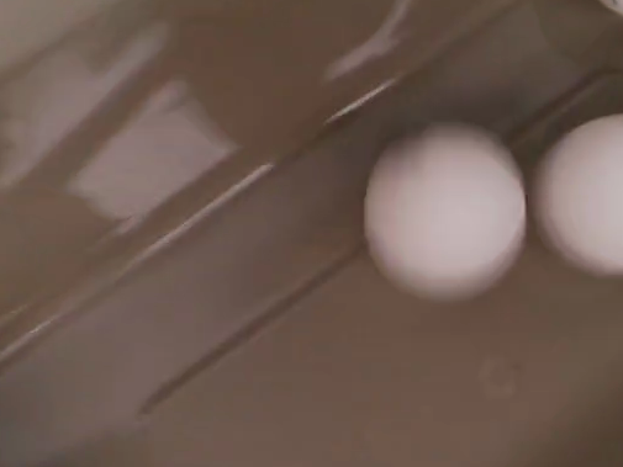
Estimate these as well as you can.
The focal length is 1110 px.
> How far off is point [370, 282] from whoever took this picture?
290 mm
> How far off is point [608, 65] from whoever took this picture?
311 mm
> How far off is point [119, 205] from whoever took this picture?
267 mm
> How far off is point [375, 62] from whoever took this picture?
300 mm
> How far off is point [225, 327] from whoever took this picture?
283 mm
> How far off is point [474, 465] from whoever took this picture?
281 mm
